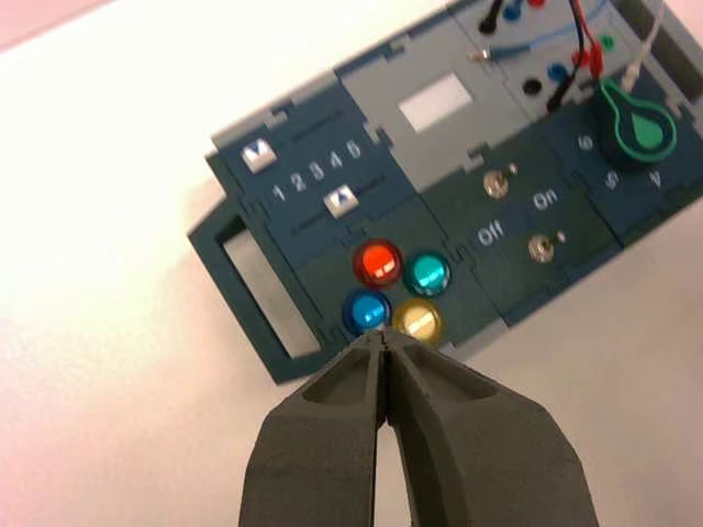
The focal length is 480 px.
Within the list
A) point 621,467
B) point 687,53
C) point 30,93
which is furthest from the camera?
point 30,93

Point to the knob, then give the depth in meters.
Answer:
(638, 126), 0.316 meters

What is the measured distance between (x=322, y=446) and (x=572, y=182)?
0.312 meters

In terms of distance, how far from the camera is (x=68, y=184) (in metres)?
0.402

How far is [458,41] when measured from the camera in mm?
346

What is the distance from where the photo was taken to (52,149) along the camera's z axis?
40.6cm

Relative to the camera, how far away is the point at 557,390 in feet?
1.280

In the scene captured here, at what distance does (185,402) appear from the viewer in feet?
1.235

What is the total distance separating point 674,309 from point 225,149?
1.280ft

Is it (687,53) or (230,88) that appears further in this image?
(230,88)

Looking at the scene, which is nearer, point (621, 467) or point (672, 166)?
point (672, 166)

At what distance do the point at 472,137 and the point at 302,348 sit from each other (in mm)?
207

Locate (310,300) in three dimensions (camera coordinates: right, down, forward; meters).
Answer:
(-0.027, 0.024, 0.309)

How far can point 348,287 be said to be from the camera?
0.311 metres

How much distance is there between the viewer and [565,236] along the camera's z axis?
323 mm

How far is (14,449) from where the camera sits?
36.5 centimetres

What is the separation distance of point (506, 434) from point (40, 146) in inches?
18.09

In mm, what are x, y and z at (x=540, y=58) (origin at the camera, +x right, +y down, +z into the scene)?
(138, -149, 346)
